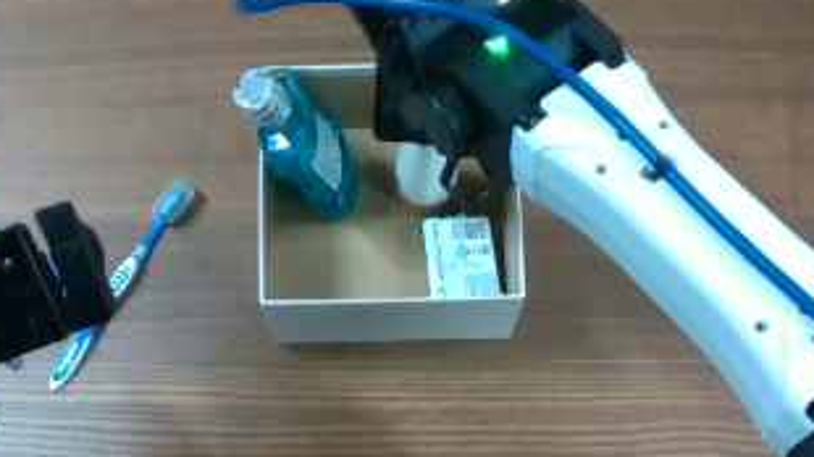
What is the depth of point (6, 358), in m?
0.628
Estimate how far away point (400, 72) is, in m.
0.707
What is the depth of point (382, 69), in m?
0.707
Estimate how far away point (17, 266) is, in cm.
61.5
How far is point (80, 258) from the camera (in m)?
0.633
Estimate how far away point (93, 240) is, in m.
0.695
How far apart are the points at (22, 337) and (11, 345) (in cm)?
0.7
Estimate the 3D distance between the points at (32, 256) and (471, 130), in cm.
23.8
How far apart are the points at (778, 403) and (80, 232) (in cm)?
36.7
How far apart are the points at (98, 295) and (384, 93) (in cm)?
20.6
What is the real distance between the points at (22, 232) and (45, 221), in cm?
2.5
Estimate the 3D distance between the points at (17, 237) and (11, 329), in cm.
4.9
